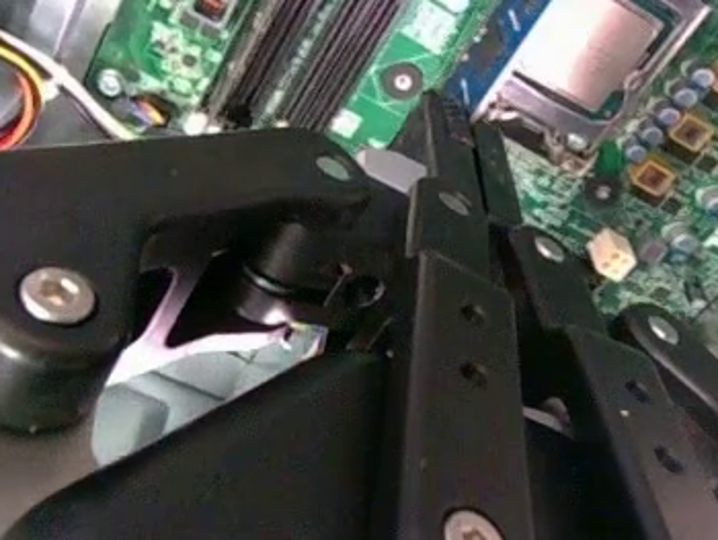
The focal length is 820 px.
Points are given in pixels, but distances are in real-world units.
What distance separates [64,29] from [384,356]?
18.2cm

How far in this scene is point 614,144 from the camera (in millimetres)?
246

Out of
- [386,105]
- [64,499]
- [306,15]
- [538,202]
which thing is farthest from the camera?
[538,202]

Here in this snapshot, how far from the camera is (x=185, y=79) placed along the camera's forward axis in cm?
23.7

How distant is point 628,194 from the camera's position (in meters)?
0.258

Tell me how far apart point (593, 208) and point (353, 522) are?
20.8 centimetres

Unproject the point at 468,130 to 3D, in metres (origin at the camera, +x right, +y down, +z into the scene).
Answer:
(0.022, -0.028, 0.159)

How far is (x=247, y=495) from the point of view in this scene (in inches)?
2.78

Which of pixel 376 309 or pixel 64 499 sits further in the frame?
pixel 376 309

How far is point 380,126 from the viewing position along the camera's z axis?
0.245 meters

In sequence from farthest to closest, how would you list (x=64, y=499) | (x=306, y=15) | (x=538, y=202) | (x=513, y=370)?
(x=538, y=202), (x=306, y=15), (x=513, y=370), (x=64, y=499)

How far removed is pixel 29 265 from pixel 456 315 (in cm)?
4.5

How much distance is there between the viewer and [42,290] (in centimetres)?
7.5

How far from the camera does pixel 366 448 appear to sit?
81 mm

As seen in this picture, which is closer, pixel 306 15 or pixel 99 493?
pixel 99 493

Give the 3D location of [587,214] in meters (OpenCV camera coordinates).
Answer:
(0.075, -0.018, 0.262)

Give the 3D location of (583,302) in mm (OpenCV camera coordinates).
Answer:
(34, 5, 122)

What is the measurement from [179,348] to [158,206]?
0.069ft

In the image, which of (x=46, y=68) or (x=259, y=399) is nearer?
(x=259, y=399)

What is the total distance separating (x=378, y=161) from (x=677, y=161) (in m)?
0.150

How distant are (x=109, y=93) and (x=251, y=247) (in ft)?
0.481

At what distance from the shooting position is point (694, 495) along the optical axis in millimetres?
84

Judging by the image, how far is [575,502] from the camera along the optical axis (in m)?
0.086
